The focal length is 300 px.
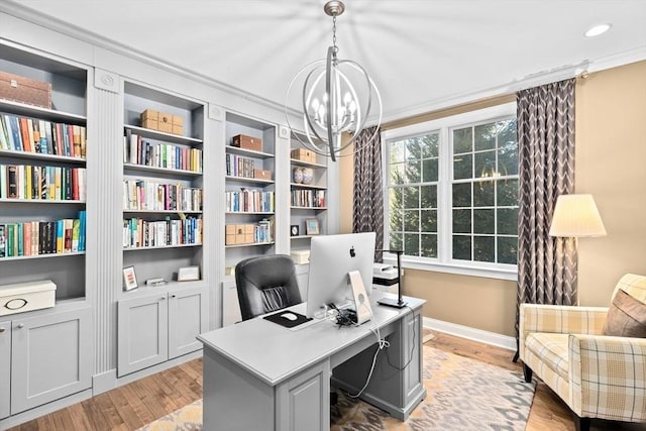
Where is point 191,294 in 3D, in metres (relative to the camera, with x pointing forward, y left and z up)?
(2.86, 1.26, -0.75)

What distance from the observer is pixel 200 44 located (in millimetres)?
2422

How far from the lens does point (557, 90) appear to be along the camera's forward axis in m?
2.79

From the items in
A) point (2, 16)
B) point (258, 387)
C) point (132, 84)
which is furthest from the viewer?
point (132, 84)

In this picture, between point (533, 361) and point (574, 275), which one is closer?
point (533, 361)

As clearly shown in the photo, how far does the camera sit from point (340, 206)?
4.60 meters

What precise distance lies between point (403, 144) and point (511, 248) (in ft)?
6.01

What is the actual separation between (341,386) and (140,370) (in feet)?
5.60

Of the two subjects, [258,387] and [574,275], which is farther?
[574,275]

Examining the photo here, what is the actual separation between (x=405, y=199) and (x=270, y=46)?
2506 mm

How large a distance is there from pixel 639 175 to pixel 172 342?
4254 mm

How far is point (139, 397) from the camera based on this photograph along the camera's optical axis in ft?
7.50

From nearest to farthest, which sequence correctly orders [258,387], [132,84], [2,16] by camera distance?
1. [258,387]
2. [2,16]
3. [132,84]

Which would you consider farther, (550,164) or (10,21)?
(550,164)

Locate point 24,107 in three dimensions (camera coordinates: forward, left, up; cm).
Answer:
(207, 207, 75)

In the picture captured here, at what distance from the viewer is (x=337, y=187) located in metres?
4.60

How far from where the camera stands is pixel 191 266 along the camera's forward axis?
307 centimetres

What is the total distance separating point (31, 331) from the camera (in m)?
2.03

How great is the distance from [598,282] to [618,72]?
1.82 m

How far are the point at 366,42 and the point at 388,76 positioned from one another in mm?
644

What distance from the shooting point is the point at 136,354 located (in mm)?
2508

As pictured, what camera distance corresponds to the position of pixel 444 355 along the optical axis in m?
2.93

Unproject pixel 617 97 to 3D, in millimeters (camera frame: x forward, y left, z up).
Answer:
(2562, -2520, 1011)
